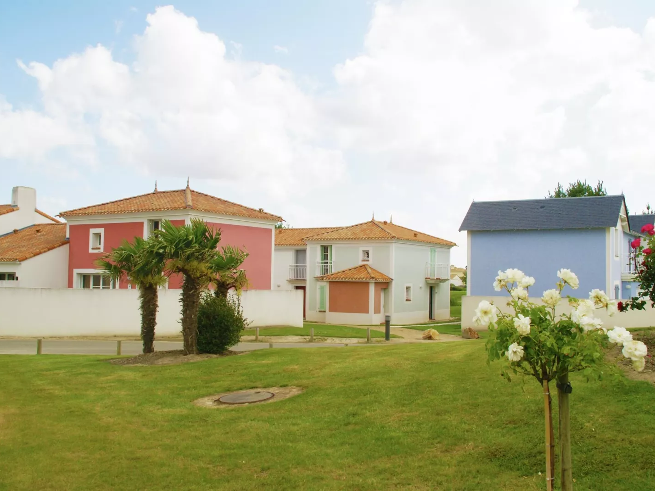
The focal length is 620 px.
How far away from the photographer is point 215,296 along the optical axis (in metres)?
19.0

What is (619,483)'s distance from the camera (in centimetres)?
610

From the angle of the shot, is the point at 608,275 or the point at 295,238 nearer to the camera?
the point at 608,275

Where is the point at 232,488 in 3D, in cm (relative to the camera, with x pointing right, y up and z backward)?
(-108, -278, -706)

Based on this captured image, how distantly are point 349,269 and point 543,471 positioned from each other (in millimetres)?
37361

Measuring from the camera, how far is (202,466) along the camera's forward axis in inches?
310

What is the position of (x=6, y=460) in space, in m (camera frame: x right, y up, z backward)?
(-4.51, -3.02, -8.70)

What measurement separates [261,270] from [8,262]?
14446mm

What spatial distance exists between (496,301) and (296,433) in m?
25.5

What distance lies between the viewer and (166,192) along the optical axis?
39.1 m

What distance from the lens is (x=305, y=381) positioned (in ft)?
41.8

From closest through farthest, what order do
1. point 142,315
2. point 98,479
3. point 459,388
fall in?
point 98,479
point 459,388
point 142,315

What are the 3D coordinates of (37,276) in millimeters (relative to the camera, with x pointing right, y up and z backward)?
(-17097, -1802, -36469)

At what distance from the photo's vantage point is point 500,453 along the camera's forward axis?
722 cm

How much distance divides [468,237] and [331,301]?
1114 centimetres

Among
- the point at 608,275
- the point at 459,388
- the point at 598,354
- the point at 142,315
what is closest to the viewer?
the point at 598,354

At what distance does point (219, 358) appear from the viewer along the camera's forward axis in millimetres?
17127

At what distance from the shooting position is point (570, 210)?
3566cm

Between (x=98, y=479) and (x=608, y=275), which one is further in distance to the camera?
(x=608, y=275)

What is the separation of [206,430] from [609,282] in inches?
1170

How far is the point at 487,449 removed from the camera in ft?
24.3

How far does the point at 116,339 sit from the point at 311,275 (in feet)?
64.8

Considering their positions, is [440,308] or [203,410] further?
[440,308]
